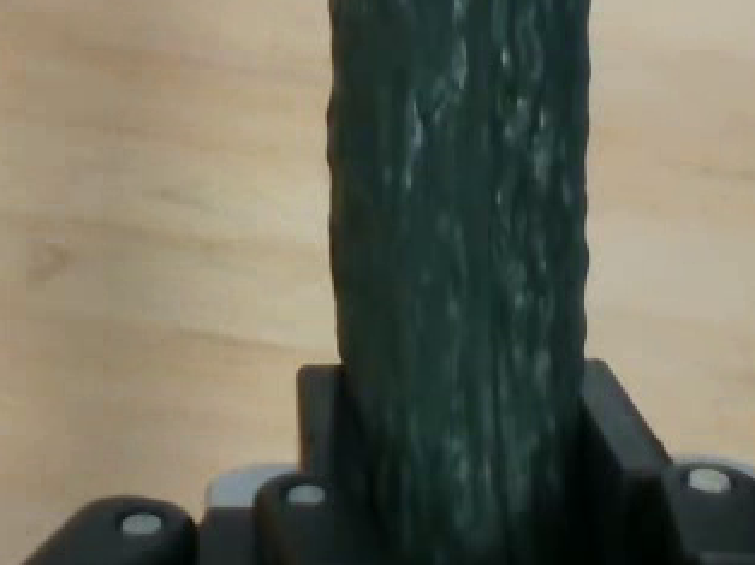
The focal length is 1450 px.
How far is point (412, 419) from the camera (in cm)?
17.3
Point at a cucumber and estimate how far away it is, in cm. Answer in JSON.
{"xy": [472, 186], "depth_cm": 17.0}
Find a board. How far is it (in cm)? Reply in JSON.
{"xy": [3, 308], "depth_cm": 35.1}
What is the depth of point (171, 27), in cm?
37.8
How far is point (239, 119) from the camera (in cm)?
36.9
